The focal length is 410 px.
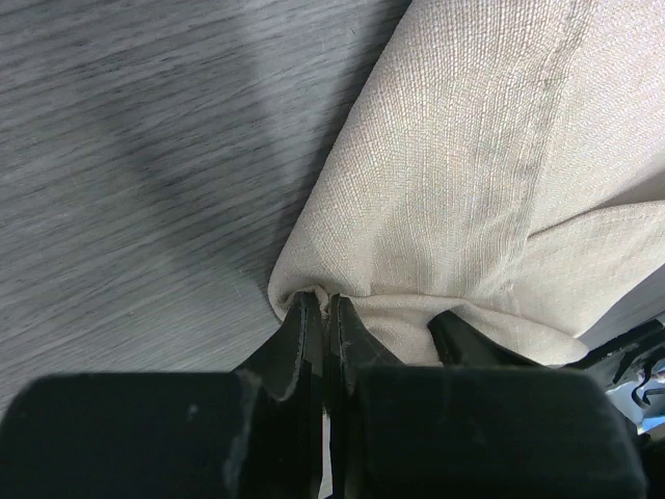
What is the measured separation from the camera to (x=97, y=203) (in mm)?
102

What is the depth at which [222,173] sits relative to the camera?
0.364ft

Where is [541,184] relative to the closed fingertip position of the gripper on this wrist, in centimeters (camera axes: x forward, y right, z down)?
(1.5, 8.8, -4.6)

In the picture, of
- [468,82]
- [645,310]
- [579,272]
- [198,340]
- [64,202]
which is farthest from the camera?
[645,310]

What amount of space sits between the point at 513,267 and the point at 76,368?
18.4 cm

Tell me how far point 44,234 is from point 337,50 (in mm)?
87

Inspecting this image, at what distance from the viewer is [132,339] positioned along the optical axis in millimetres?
135

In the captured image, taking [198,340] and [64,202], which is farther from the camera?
[198,340]

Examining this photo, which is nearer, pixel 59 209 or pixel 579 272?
pixel 59 209

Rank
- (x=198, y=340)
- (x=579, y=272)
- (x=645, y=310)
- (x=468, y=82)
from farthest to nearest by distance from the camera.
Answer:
(x=645, y=310) > (x=579, y=272) > (x=198, y=340) > (x=468, y=82)

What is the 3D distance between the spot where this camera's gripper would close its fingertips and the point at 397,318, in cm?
4.0

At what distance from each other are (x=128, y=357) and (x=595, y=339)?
1.205 feet

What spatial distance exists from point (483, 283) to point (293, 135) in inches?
4.66

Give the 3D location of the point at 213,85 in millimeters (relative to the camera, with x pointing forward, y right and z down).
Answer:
(96, -28, -39)

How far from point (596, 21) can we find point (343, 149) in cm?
8.8

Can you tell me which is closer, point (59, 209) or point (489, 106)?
point (59, 209)

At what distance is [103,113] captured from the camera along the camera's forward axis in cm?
9.0

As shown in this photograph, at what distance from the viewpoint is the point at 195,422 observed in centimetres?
3.1

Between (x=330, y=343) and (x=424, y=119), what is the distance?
0.237 feet

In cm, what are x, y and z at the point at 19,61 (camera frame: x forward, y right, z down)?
(7.8, -6.1, -3.7)

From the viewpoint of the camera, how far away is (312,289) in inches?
5.57

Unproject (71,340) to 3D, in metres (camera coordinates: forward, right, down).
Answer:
(0.125, -0.081, 0.027)

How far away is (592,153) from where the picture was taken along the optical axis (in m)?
0.168

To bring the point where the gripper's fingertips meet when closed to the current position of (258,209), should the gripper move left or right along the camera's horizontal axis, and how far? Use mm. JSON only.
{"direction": "left", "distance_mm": 19}

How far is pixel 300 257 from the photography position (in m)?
0.133

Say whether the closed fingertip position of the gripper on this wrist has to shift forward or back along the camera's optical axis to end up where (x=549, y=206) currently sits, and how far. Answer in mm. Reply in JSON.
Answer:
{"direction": "forward", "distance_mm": 30}

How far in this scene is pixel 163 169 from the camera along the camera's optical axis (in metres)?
0.104
